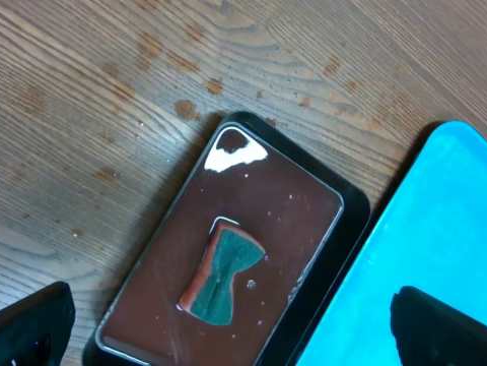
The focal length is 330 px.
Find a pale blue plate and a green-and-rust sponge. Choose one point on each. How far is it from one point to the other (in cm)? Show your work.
Pale blue plate: pixel (461, 243), depth ≈ 43.3 cm
Green-and-rust sponge: pixel (233, 252), depth ≈ 32.1 cm
Offset in the image plane ≈ 30.2 cm
Depth offset = 43.3 - 32.1 = 11.2 cm
Straight-line distance = √(offset in the image plane² + depth offset²) = √(30.2² + 11.2²) = 32.2 cm
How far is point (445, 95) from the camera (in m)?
0.405
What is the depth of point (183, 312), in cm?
33.2
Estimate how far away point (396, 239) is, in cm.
40.2
